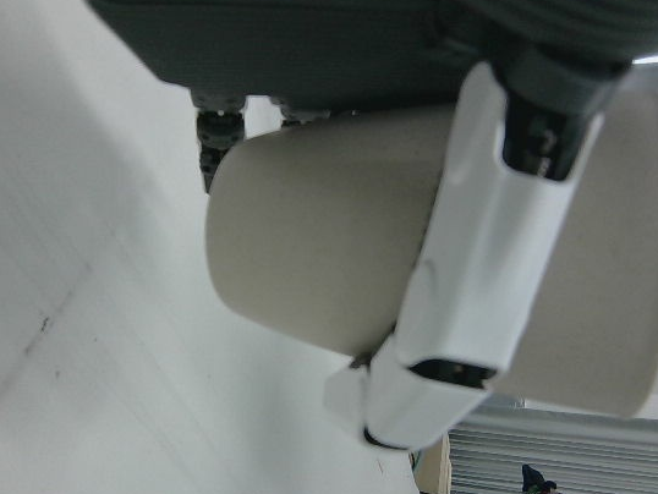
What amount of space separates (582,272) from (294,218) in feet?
0.182

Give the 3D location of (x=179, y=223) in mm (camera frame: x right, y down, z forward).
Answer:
(-95, -15, 356)

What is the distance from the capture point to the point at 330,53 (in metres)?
0.093

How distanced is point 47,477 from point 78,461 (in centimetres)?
2.0

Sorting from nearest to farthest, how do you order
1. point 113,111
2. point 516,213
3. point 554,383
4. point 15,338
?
1. point 516,213
2. point 554,383
3. point 15,338
4. point 113,111

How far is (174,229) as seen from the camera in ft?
1.147

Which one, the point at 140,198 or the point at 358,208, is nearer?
the point at 358,208

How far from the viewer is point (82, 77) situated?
0.270 m

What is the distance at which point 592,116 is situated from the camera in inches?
2.94

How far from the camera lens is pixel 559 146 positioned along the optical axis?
0.246ft

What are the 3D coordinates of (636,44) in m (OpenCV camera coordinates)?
(0.035, -0.023, 0.065)

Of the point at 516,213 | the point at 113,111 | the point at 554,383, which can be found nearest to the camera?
the point at 516,213

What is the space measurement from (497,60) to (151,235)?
0.922 ft

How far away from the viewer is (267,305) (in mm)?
128

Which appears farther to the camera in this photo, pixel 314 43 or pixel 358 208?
pixel 358 208

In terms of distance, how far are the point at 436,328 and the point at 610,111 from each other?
0.173 feet

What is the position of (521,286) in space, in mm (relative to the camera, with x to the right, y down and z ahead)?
(28, 6, 82)

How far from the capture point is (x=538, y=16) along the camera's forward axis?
0.063 metres

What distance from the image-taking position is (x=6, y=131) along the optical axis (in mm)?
228

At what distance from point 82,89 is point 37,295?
0.330 ft

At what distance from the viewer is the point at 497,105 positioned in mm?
75

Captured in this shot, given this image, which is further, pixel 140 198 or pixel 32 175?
pixel 140 198

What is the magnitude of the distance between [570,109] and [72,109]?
249 millimetres
